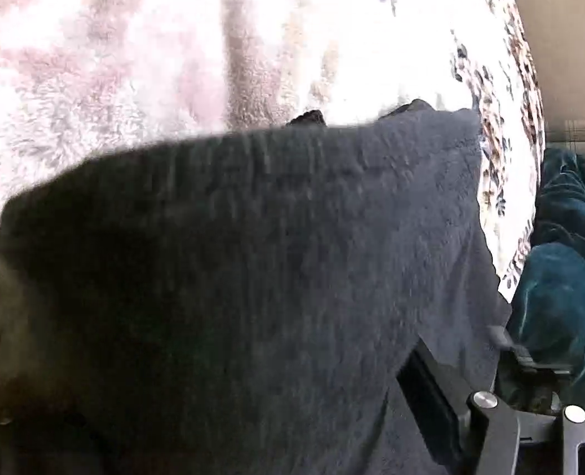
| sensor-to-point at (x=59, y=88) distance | 8 centimetres |
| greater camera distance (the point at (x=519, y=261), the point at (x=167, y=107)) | the point at (x=519, y=261) |
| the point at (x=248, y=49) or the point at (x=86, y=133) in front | the point at (x=86, y=133) |
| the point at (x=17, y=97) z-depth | 7 centimetres |
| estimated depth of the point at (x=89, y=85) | 8 centimetres |
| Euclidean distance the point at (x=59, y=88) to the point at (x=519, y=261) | 59 centimetres |
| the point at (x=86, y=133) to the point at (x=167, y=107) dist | 3 centimetres |
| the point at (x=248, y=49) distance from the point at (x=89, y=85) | 7 centimetres |
